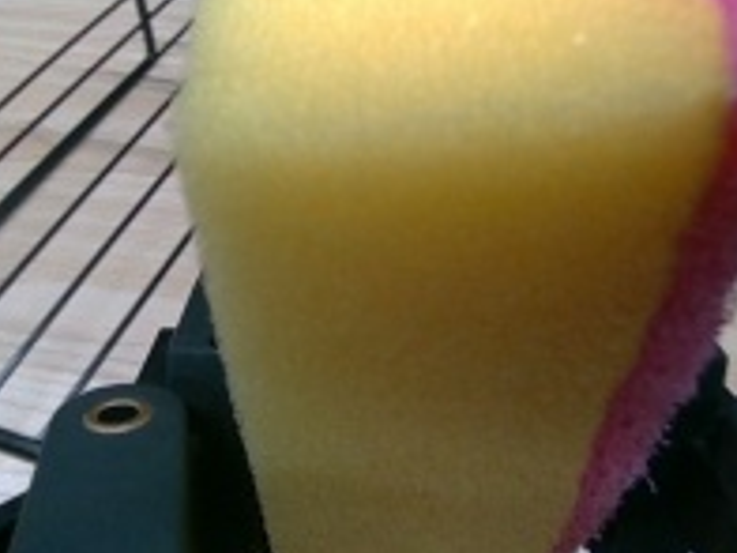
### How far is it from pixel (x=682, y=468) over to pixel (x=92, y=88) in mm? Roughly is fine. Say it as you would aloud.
Two hundred ninety-five millimetres.

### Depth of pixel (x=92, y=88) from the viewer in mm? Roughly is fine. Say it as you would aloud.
Three hundred twenty-three millimetres.

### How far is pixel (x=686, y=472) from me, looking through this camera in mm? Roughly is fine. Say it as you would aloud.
Eighty-one millimetres.

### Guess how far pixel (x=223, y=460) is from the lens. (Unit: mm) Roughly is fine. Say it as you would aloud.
Eighty millimetres.

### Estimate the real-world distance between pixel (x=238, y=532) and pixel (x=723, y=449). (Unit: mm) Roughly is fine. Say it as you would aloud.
Forty-six millimetres.

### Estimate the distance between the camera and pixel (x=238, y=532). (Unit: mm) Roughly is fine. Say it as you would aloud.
Eighty-two millimetres.

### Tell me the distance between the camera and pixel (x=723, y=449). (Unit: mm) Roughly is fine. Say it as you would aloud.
Seventy-four millimetres.

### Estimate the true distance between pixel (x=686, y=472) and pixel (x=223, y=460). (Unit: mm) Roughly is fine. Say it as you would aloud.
Forty-five millimetres.

